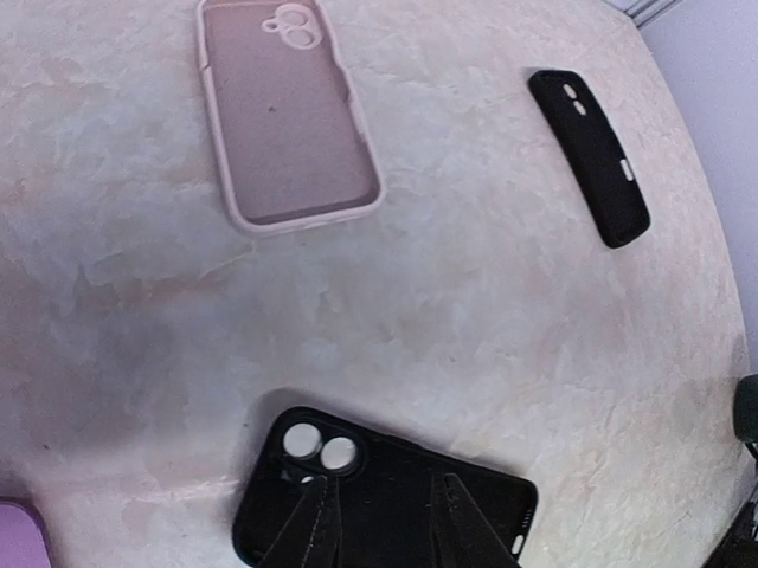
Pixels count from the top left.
<question>fingers to the black phone case at pixel [593, 150] how far
Roughly is fine. Write numbers in words.</question>
<answer>Thirty centimetres.</answer>
<question>Say whether the pink case at pixel [299, 168] is less than 10 centimetres from the pincer tips. (yes/no)</question>
<answer>No.</answer>
